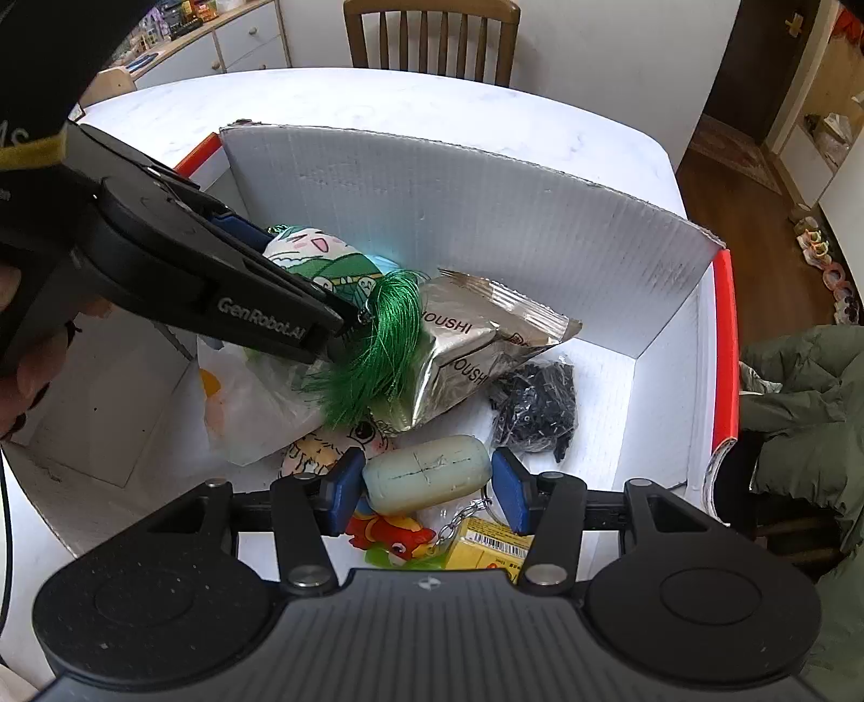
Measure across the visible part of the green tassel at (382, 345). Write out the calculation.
True size: about 7.2 cm
Edge pixels: (327, 424), (419, 294)
Size in the image = sqrt((419 - 327)^2 + (424 - 294)^2) = 159 px
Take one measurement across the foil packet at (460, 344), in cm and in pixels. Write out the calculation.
True size: about 5.7 cm
Edge pixels: (424, 282), (484, 383)
Size in the image = sqrt((484 - 424)^2 + (383 - 282)^2) = 117 px
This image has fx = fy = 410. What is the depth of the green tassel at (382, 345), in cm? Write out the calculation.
Depth = focal length * true size / size in the image = 410 * 7.2 / 159 = 18.6 cm
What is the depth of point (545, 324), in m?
0.18
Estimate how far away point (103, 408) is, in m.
0.17
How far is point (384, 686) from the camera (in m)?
0.04
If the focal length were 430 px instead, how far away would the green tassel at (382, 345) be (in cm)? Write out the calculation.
Depth = focal length * true size / size in the image = 430 * 7.2 / 159 = 19.5 cm
